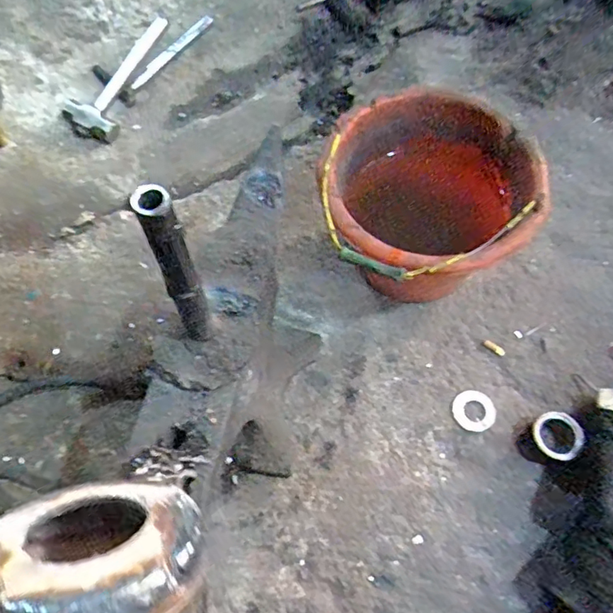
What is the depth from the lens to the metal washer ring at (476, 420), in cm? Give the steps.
Edge pixels: (450, 410), (496, 410)
Physical span parallel to the image plane ≈ 6.2 cm
Span in the image = 496 - 450 = 46 px
Focal length ≈ 520 px
Depth = focal length · physical span / span in the image = 520 · 6.2 / 46 = 70.1 cm
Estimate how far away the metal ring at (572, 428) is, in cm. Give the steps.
Edge pixels: (531, 436), (585, 436)
Physical span parallel to the image plane ≈ 6.8 cm
Span in the image = 585 - 531 = 54 px
Depth = focal length · physical span / span in the image = 520 · 6.8 / 54 = 65.5 cm
